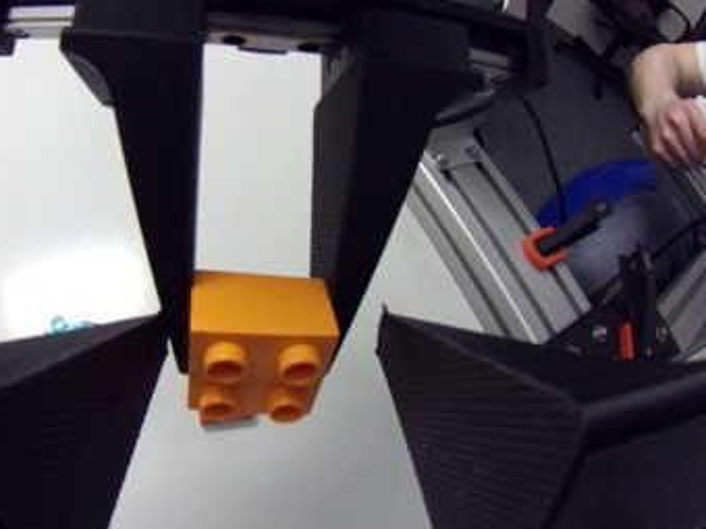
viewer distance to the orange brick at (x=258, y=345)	95 mm
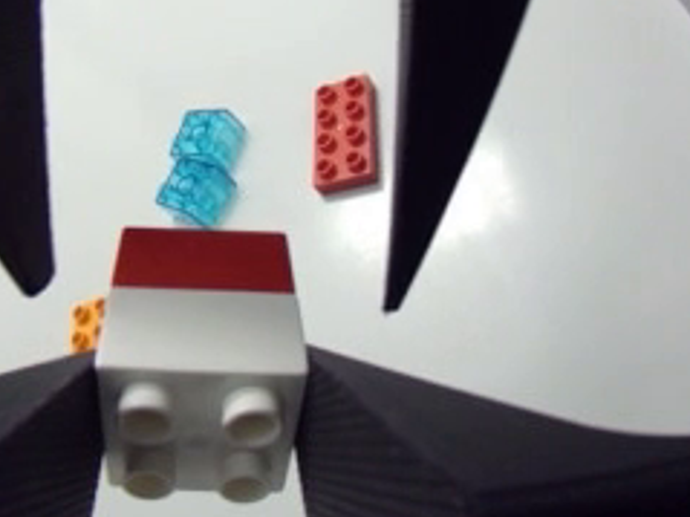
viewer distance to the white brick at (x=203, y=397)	98 mm
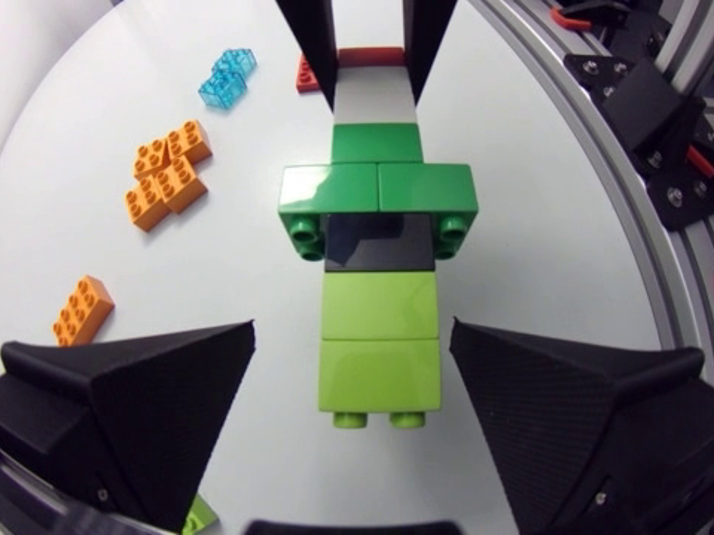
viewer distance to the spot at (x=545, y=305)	180 mm
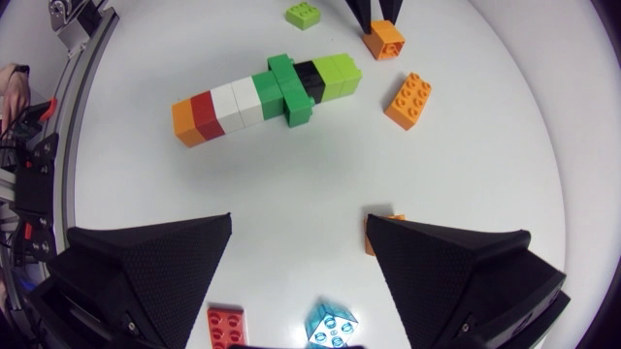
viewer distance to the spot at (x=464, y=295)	39 mm
